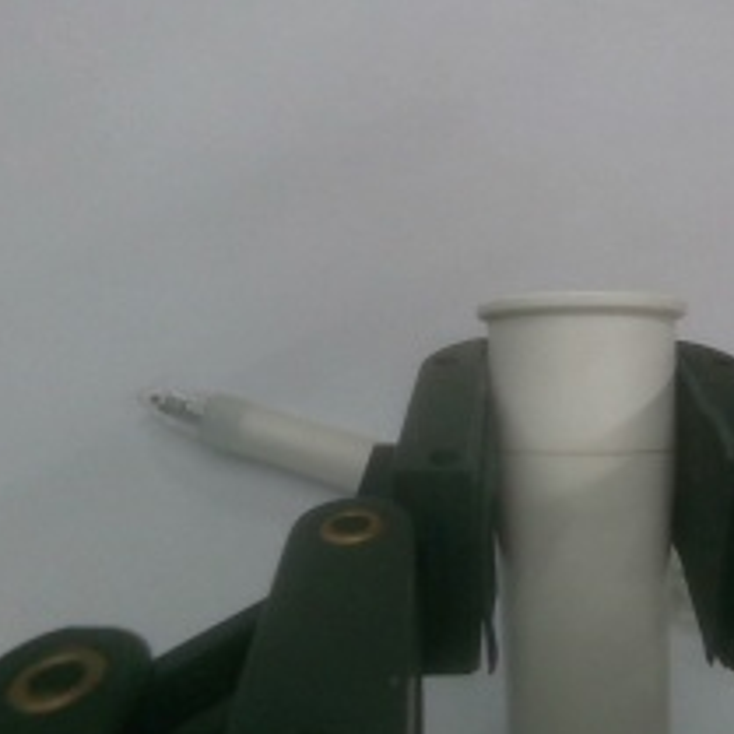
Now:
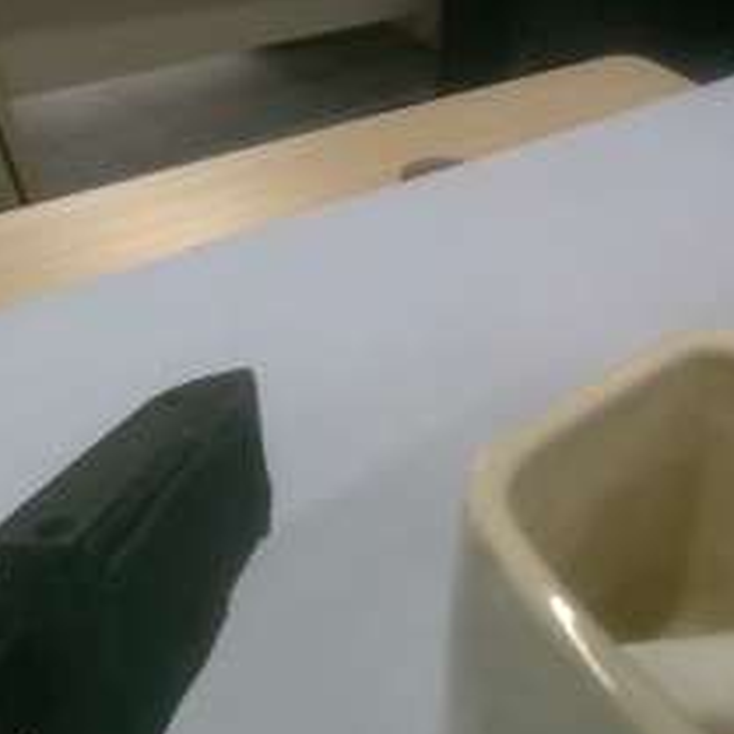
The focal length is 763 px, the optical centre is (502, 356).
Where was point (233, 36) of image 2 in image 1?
out of view
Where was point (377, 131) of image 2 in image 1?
out of view
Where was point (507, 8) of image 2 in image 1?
out of view
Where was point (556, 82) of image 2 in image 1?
out of view
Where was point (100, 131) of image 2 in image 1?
out of view
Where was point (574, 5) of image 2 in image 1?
out of view
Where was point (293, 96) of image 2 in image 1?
out of view
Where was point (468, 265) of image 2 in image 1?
out of view
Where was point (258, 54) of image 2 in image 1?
out of view
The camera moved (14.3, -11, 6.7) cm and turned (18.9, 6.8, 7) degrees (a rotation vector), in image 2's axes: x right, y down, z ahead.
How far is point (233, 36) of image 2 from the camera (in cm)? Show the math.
Same point in image 1: out of view, so can't triangulate
Depth by eye ≈ 145.6 cm
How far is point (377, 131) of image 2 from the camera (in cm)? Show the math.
Same point in image 1: out of view, so can't triangulate
Depth by eye ≈ 46.5 cm
